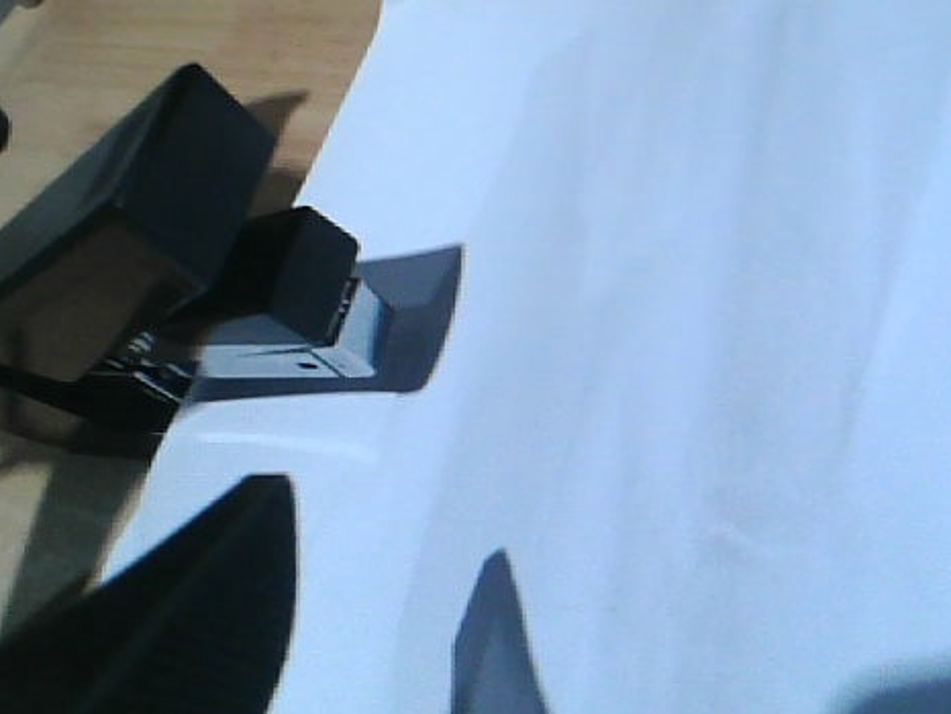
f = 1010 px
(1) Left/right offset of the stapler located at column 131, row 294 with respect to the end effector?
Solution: Left: 3.0 in
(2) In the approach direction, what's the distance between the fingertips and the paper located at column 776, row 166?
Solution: 2.3 in
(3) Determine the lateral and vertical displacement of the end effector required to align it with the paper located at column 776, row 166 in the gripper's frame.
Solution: Right: 1.2 in / up: 1.2 in
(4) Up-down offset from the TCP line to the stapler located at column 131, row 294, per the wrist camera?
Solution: Up: 0.4 in
